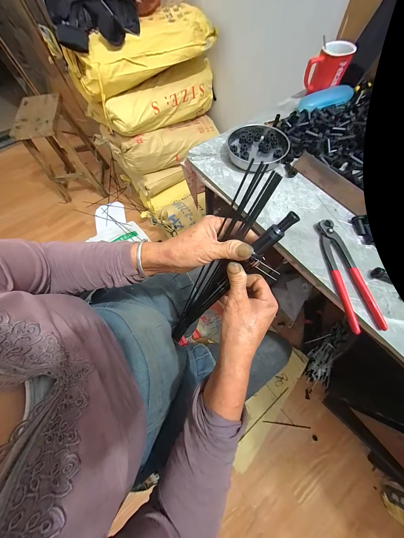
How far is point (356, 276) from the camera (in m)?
0.297
